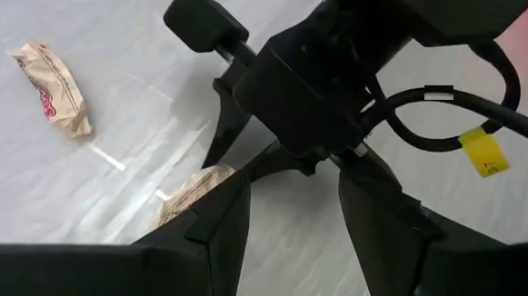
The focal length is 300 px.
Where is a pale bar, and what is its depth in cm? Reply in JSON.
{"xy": [52, 87], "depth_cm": 20.9}
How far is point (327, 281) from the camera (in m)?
0.233
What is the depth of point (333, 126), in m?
0.140
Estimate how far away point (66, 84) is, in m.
0.216
